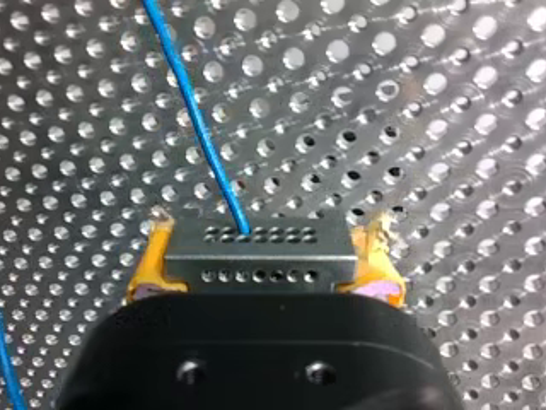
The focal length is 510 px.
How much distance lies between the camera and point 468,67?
219 mm

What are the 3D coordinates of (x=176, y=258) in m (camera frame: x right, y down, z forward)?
(-0.021, 0.012, 0.113)

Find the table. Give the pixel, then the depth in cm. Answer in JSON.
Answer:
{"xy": [495, 128], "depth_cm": 22.6}

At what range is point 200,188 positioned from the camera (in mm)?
277

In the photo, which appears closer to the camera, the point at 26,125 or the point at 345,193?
the point at 345,193

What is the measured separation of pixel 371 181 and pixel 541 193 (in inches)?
2.92

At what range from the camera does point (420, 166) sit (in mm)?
241

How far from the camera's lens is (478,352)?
272mm

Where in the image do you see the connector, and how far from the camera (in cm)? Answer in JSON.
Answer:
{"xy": [256, 248], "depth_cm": 11.6}

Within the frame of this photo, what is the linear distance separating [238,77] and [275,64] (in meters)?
0.02

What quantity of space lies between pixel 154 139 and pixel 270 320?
20.6cm

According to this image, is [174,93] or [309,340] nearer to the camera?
[309,340]

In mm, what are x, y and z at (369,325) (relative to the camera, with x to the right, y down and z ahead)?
(15, 19, 82)

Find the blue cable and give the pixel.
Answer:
(197, 120)

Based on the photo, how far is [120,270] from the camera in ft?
1.03

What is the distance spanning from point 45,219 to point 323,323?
0.915ft

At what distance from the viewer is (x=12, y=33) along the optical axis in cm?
26.7

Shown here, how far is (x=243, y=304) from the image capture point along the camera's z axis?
0.279 ft

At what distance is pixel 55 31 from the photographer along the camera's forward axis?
261 millimetres

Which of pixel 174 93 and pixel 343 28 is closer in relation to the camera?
pixel 343 28
